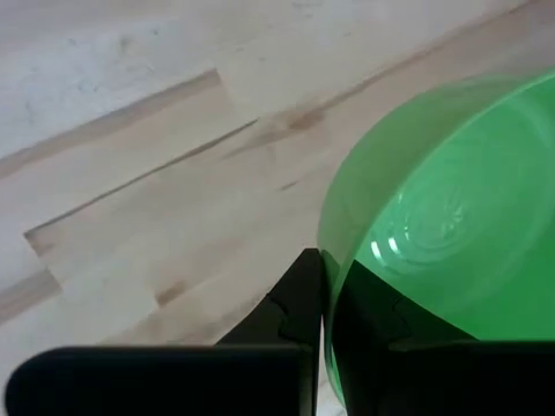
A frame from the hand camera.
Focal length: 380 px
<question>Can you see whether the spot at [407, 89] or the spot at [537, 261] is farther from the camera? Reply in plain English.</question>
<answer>The spot at [407, 89].</answer>
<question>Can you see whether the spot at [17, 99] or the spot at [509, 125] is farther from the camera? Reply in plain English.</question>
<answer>The spot at [17, 99].</answer>
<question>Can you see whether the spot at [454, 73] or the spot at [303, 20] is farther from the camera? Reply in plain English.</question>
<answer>The spot at [454, 73].</answer>
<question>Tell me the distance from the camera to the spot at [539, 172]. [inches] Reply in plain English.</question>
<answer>The depth is 5.2 inches.</answer>
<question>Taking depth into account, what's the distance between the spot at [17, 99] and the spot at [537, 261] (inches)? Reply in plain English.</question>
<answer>11.0 inches or so.</answer>
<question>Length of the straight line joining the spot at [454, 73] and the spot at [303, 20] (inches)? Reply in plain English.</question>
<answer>Looks like 6.2 inches.</answer>
